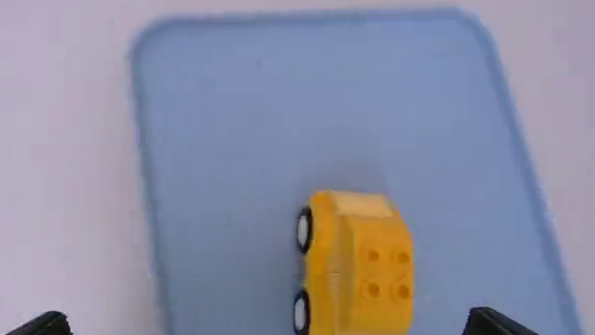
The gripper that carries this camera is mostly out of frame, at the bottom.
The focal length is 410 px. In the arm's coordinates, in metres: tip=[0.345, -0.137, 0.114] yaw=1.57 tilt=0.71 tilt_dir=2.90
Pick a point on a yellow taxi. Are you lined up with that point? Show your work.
Yellow taxi: pixel (376, 277)
Spot straight below the gripper: (218, 302)
Error right in the image: about 0.071 m
Error up in the image: about 0.013 m
Image right, in the arm's axes = (cos(yaw), sin(yaw)) = (cos(1.57), sin(1.57)) = (0.001, 1.000)
Image up, in the arm's axes = (-sin(yaw), cos(yaw)) = (-1.000, 0.001)
Move = error right * image right + error up * image up = 0.071 * (0.001, 1.000) + 0.013 * (-1.000, 0.001) = (-0.013, 0.071) m
New position = tip + move = (0.345, -0.137) + (-0.013, 0.071) = (0.332, -0.066) m
Length of the move = sqrt((-0.013)^2 + 0.071^2) = 0.072 m
Lined up (within 0.02 m)? 0.072 >= 0.02, so no
